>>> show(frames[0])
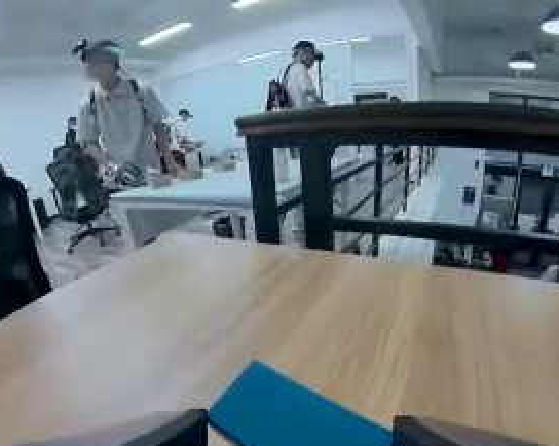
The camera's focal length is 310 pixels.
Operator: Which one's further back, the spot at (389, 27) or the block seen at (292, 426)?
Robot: The spot at (389, 27).
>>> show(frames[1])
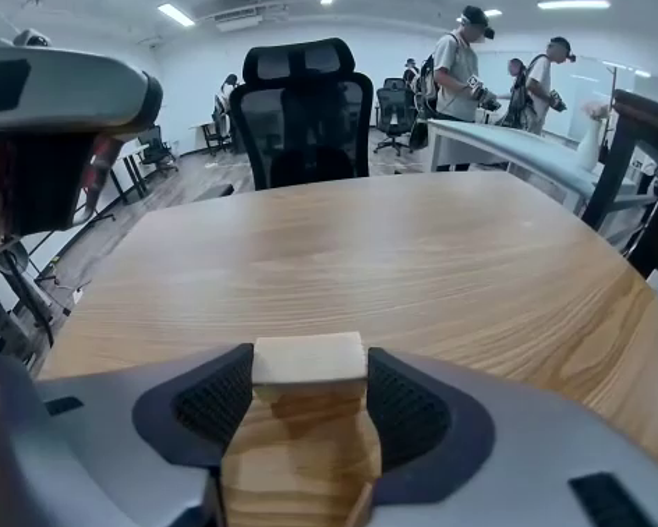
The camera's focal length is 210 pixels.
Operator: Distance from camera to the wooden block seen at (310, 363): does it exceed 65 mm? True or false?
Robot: True.
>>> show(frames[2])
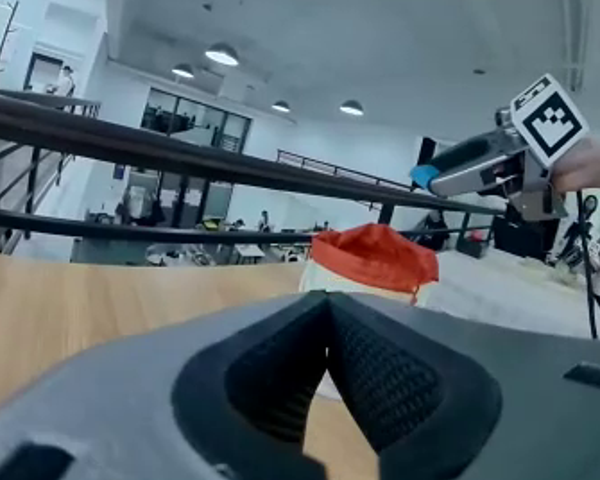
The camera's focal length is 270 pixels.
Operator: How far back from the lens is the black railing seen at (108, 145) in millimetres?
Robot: About 489 mm.
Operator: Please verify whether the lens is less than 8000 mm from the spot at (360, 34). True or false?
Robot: True.
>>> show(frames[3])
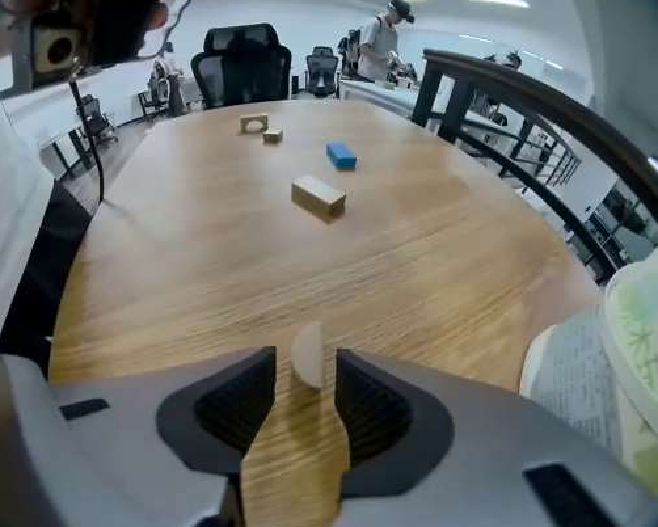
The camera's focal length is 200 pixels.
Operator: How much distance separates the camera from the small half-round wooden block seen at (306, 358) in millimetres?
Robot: About 110 mm.
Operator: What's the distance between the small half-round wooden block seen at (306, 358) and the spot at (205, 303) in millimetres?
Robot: About 91 mm.
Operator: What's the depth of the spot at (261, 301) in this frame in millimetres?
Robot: About 146 mm.
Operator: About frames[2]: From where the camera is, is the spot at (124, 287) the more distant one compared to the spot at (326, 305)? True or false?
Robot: True.
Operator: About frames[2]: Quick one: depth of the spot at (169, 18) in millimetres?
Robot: About 3762 mm.
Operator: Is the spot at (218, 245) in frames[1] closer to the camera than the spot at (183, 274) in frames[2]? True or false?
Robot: True.
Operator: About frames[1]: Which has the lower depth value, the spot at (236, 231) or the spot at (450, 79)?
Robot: The spot at (236, 231).
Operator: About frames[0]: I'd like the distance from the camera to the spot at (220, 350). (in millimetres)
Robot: About 334 mm.
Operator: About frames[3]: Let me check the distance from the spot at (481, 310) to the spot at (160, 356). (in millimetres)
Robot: About 274 mm.
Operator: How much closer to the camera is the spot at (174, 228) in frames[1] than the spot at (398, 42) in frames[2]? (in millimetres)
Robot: 3070 mm.
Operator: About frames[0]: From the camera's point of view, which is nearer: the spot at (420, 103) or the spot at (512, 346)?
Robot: The spot at (512, 346).
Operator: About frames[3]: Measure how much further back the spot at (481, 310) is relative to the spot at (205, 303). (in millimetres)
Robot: About 30 mm.
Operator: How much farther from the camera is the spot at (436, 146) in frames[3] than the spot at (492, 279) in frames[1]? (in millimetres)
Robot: 254 mm.
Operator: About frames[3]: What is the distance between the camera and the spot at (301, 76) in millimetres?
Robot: About 3539 mm.
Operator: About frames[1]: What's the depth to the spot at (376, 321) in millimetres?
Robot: About 155 mm.
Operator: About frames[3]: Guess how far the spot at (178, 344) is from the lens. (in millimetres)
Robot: About 115 mm.
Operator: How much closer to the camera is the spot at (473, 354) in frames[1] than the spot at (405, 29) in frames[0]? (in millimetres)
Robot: 4012 mm.
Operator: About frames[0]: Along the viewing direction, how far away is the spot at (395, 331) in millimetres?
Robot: About 334 mm.
